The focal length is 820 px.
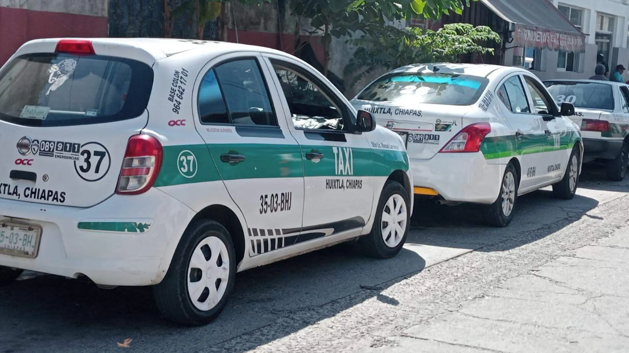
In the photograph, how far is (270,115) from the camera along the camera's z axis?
18.3 ft

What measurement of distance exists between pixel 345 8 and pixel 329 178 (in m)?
4.78

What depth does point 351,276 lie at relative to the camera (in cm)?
648

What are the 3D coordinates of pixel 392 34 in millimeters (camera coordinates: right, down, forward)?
(1189, -2179, 12508)

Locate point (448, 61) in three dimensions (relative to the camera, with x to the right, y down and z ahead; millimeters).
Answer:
(2276, -1965, 13906)

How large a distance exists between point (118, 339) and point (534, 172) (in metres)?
6.01

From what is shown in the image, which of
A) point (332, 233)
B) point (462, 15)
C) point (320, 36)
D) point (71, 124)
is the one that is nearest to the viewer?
point (71, 124)

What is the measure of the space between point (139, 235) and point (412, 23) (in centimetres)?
1286

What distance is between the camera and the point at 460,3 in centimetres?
1066

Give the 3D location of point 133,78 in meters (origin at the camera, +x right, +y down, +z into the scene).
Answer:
(-1.06, -0.57, 4.79)

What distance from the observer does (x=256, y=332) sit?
4.98m

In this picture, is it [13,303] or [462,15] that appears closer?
[13,303]

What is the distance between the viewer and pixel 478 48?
43.9 feet

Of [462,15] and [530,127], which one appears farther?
[462,15]

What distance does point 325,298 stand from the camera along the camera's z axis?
19.0ft

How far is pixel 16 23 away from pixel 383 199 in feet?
16.4

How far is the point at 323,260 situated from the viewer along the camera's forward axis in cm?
702

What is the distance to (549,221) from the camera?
30.7 ft

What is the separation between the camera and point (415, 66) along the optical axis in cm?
933

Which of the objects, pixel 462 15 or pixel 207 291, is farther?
pixel 462 15

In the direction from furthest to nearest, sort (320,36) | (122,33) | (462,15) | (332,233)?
(462,15), (320,36), (122,33), (332,233)

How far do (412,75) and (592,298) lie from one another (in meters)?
3.75

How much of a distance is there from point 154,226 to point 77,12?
6.15 meters
